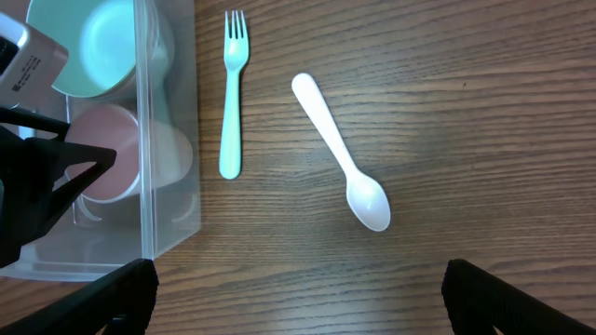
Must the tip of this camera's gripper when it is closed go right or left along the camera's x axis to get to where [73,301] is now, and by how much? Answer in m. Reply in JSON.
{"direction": "left", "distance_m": 0.048}

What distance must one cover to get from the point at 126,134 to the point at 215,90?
0.107 meters

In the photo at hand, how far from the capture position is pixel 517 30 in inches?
9.85

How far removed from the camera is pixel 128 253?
254 mm

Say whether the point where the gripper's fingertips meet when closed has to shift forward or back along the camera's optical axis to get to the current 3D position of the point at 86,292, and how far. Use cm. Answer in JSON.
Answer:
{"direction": "back", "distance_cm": 2.5}

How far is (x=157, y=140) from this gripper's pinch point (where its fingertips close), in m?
0.174

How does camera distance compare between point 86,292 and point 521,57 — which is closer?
point 86,292

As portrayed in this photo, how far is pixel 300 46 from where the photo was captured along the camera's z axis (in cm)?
28.6

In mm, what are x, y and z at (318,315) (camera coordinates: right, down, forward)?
(23, 144, 290)

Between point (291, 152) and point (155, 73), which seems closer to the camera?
point (155, 73)

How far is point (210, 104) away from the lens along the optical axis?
30.6cm

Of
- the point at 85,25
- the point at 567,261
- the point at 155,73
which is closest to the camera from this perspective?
the point at 155,73

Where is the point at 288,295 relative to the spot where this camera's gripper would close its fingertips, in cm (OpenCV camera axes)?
(-0.7, 9.2, 20.1)

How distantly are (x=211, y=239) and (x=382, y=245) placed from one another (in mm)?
169

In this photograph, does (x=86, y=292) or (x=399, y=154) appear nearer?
(x=86, y=292)

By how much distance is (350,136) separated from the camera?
279mm

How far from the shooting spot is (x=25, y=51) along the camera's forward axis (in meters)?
0.151

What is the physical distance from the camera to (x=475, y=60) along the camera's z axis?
0.257m

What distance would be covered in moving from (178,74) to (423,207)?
0.270 m

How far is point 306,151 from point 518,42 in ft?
0.658

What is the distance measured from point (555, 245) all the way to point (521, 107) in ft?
0.387

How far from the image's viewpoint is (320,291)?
0.949ft

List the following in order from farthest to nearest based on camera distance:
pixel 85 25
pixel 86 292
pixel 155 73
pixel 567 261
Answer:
pixel 85 25, pixel 567 261, pixel 155 73, pixel 86 292

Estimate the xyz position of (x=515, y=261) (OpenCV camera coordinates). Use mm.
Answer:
(188, 81, 255)

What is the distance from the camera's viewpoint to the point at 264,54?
293 mm

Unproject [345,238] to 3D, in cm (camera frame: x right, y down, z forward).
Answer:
(4.7, 6.8, 28.3)

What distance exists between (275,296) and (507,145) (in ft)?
0.825
